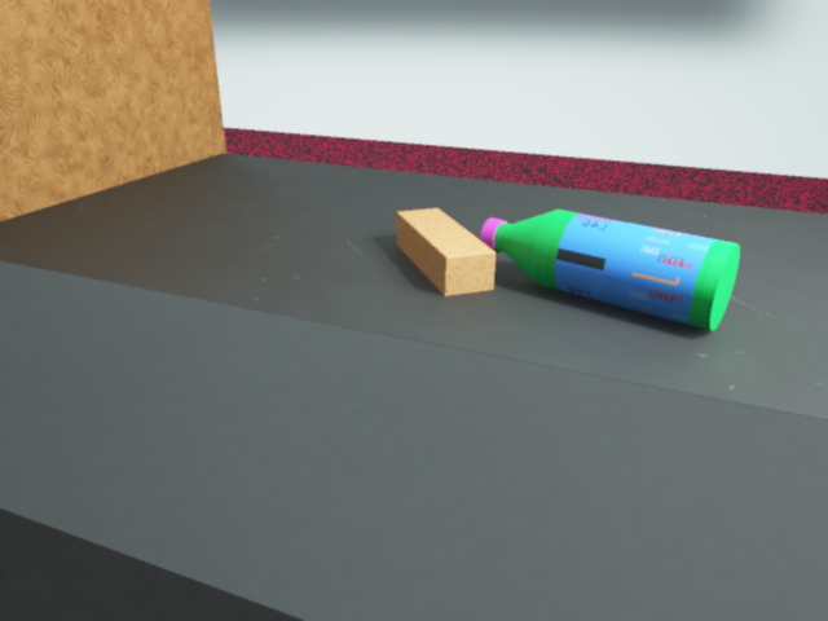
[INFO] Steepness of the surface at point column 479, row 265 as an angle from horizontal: 90 deg
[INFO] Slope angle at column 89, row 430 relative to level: 0 deg
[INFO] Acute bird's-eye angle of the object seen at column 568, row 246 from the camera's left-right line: 37 deg
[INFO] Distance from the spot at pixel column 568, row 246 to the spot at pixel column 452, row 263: 0.10 m
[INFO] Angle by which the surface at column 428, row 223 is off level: 0 deg
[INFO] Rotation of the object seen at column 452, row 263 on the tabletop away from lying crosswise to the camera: 71 deg
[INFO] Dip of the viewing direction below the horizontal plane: 25 deg
